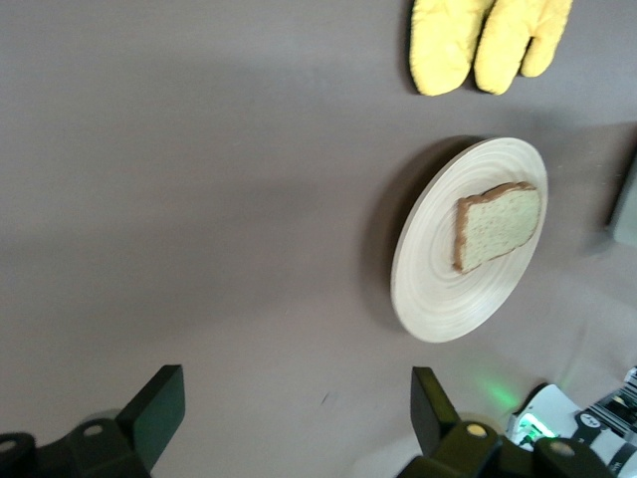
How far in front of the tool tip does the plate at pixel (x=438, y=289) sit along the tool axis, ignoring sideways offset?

Approximately 38.7cm.

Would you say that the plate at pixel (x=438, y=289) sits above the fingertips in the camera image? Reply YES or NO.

YES.

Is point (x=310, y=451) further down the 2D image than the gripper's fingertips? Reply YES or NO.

YES.

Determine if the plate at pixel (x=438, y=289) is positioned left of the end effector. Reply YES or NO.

NO

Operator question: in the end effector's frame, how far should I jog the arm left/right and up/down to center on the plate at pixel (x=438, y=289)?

17.7cm to the right, then 3.8cm down.

